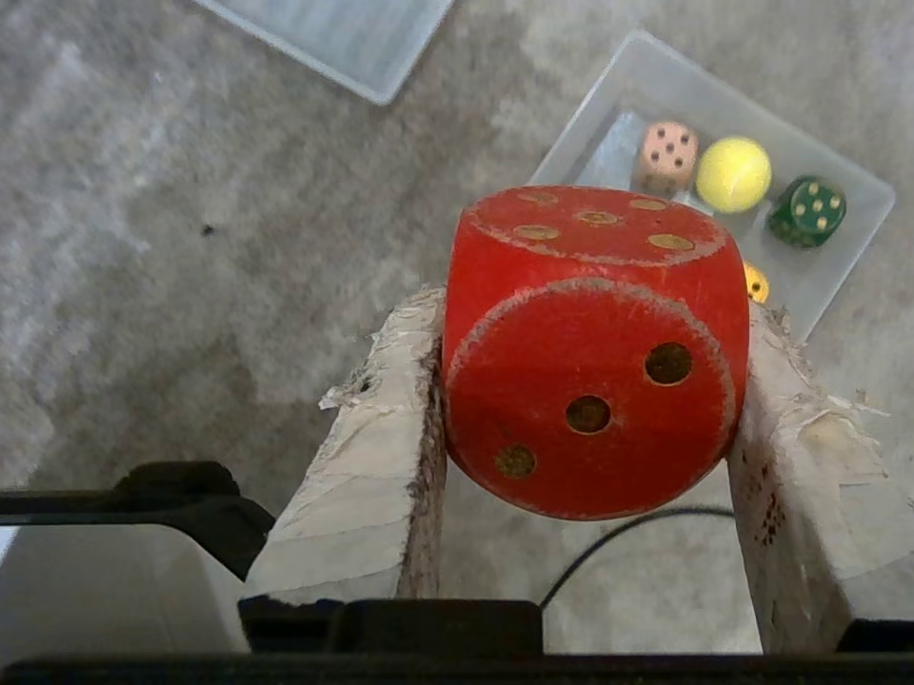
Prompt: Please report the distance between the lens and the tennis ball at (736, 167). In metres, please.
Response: 0.516

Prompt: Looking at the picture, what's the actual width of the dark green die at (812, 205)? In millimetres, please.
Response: 54

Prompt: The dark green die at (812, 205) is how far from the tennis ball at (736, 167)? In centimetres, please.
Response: 7.3

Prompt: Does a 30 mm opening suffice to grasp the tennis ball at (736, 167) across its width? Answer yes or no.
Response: No.

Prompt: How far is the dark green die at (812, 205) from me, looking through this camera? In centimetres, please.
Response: 51.8

